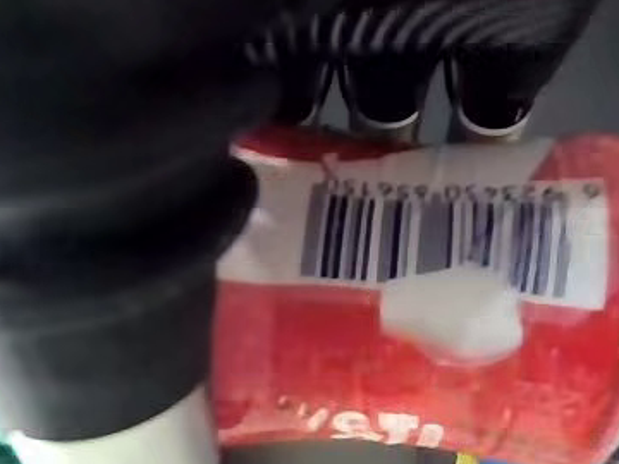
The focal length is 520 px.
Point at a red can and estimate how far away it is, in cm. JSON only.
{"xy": [453, 291], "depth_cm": 8.7}
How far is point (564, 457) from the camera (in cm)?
9.3
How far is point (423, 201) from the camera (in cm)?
9.2
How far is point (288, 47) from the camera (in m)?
0.080
